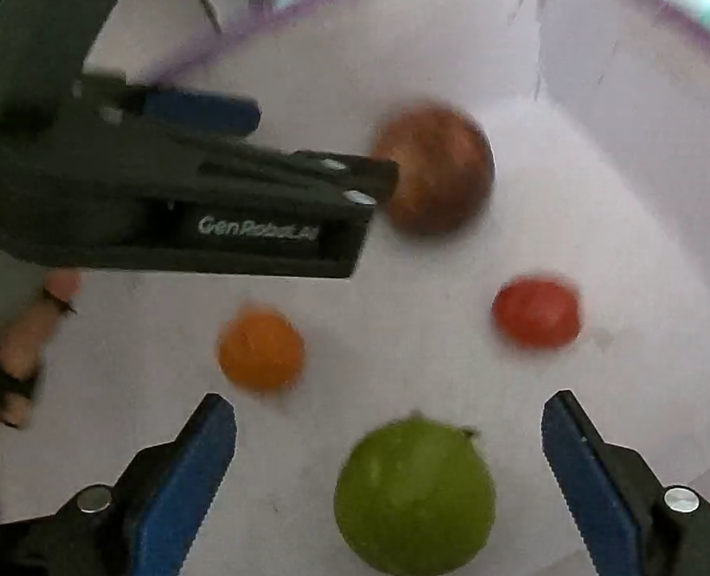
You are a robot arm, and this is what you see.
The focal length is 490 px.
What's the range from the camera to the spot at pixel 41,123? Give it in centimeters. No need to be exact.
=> 8 centimeters
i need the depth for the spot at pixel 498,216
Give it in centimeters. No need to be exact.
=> 24 centimeters
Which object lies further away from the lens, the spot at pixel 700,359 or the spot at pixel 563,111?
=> the spot at pixel 563,111
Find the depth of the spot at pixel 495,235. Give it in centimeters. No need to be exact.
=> 24 centimeters
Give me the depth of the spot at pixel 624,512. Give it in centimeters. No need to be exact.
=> 7 centimeters
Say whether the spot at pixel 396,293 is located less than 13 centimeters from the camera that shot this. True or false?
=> false
